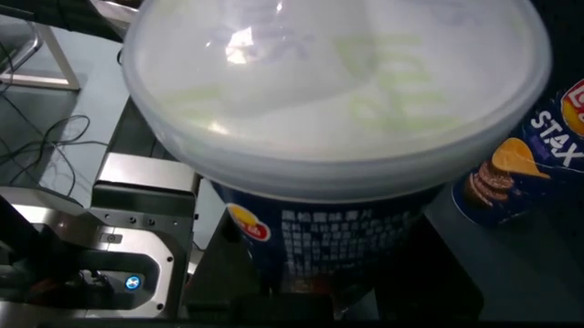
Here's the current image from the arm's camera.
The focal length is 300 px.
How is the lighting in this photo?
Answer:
Dim, with bright reflections
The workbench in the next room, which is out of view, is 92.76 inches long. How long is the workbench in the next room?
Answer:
92.76 inches
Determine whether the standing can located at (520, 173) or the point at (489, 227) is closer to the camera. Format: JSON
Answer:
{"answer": "standing can located at (520, 173)"}
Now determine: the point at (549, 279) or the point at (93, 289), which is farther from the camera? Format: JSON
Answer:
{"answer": "point at (93, 289)"}
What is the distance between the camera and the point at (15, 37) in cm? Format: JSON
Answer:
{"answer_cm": 156.3}
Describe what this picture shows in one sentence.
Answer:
A dark blue chip canister with a pale plastic lid fills the middle of the view, with another canister to the right and metal robot equipment on the left.
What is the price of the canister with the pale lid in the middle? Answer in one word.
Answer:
Unknown
